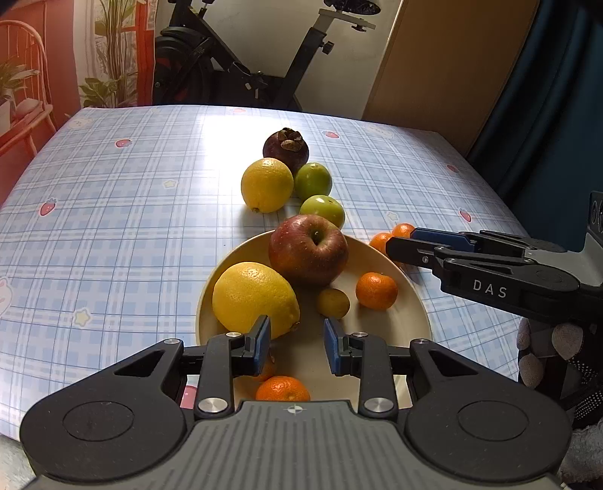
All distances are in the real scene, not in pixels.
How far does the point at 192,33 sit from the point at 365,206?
1.08 metres

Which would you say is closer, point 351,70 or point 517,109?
point 517,109

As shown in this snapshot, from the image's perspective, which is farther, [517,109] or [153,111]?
[517,109]

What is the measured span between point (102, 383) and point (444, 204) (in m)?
0.47

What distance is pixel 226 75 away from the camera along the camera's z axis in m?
0.96

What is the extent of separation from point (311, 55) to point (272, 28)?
432mm

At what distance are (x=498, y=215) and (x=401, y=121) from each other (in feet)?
1.21

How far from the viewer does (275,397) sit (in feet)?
0.53

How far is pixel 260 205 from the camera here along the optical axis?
0.28 metres

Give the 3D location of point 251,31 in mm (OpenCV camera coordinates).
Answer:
(-217, -1082, 1034)

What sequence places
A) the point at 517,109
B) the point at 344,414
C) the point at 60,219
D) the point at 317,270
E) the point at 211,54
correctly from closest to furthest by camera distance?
the point at 344,414, the point at 317,270, the point at 60,219, the point at 517,109, the point at 211,54

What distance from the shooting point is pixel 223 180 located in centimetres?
33.6

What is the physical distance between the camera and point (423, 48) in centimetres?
49.1

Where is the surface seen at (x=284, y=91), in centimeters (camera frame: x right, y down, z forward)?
(-4.7, -63.6, 96.6)

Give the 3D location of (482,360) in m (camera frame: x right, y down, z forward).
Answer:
(0.203, 0.114, 0.241)

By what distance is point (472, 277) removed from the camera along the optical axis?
134 mm

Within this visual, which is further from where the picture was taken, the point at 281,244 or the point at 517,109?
the point at 517,109

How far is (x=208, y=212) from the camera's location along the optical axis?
0.30 m

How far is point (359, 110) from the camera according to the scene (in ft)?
4.17

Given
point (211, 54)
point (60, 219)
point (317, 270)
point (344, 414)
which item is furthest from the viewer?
point (211, 54)

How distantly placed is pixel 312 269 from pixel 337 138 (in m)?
0.34

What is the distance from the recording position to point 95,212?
0.26 m

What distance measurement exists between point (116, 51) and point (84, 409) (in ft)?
3.65
